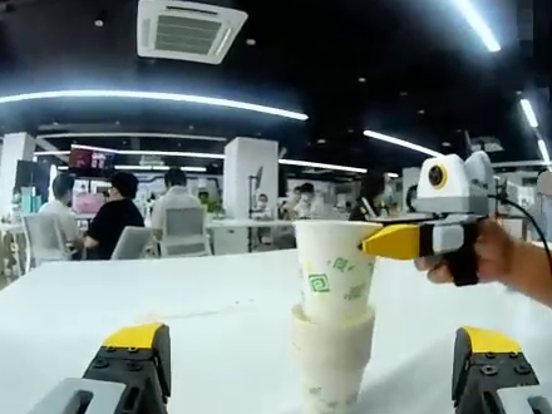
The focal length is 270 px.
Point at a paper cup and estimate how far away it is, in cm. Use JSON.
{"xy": [336, 271], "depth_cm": 18.8}
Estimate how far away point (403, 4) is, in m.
1.73
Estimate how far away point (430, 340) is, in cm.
37.0
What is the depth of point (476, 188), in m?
0.25
